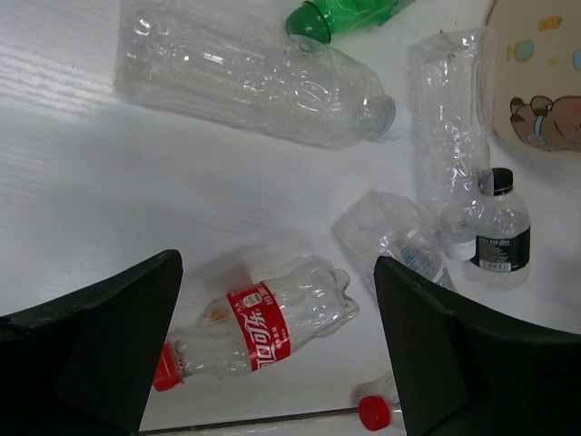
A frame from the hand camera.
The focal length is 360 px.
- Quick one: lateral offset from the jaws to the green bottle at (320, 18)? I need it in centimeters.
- right by 2.5 centimeters
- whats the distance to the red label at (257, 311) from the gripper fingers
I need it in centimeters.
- 11.6 centimeters
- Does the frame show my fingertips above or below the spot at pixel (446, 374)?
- above
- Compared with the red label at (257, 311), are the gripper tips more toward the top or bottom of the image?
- top
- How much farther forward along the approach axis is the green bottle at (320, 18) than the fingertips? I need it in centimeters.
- 17.9 centimeters
